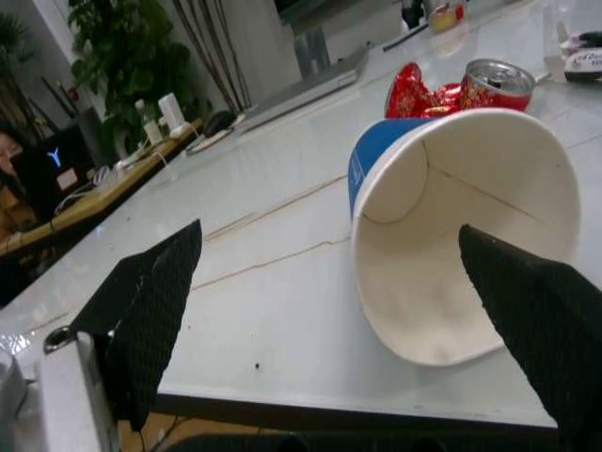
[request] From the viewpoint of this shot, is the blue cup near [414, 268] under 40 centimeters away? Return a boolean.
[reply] True
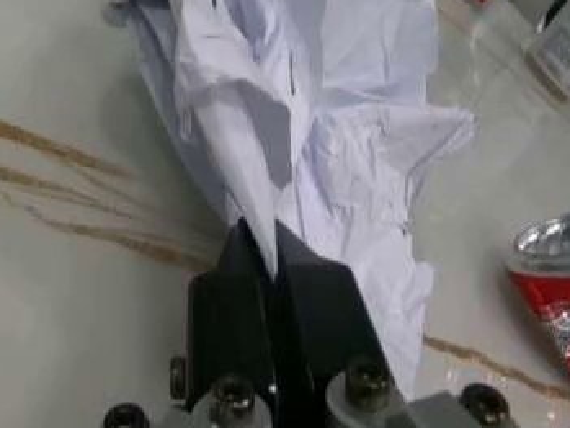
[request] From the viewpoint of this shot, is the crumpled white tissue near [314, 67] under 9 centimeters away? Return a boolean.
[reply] False
